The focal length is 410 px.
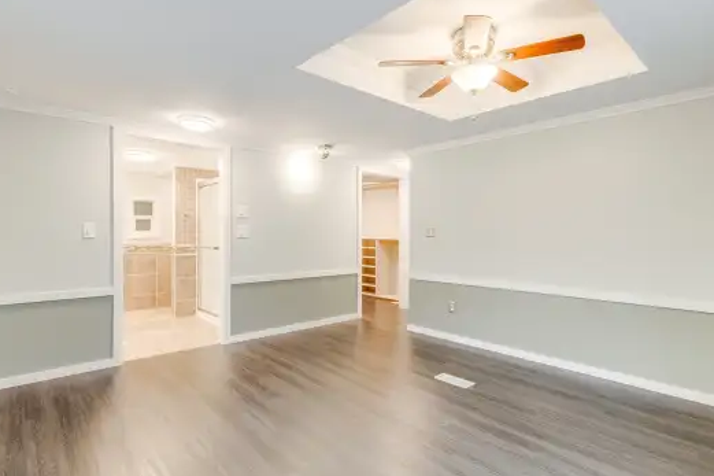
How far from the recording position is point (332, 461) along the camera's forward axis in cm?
222

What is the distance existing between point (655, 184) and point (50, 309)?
4.97 metres

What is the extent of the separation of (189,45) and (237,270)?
2804 mm

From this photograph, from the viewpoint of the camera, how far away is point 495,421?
105 inches

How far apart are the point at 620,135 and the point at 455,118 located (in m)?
1.34

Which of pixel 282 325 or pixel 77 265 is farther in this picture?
pixel 282 325

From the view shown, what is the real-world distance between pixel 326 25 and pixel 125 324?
4.98 metres

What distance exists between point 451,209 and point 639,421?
2.61 m

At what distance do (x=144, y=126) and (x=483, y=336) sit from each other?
3950mm

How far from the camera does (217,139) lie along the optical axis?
4334 millimetres

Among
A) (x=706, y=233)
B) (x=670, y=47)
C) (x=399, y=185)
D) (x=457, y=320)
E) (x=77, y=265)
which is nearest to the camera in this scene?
(x=670, y=47)

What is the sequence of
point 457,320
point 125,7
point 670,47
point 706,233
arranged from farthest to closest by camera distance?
point 457,320
point 706,233
point 670,47
point 125,7

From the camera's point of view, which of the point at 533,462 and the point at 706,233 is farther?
the point at 706,233

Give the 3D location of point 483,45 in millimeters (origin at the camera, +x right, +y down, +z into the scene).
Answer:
(768, -1166, 2491)

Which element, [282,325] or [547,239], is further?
[282,325]

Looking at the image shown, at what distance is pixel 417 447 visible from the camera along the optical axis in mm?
2358

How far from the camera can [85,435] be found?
250cm

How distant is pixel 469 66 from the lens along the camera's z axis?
2.51m

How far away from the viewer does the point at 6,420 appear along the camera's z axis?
8.85 ft

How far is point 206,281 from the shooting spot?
6.02 m

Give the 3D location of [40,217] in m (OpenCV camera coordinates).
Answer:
(-2.58, -0.17, 3.40)

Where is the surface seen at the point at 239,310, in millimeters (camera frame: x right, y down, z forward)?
(-1323, 817, 4658)

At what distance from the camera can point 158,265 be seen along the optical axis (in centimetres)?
658
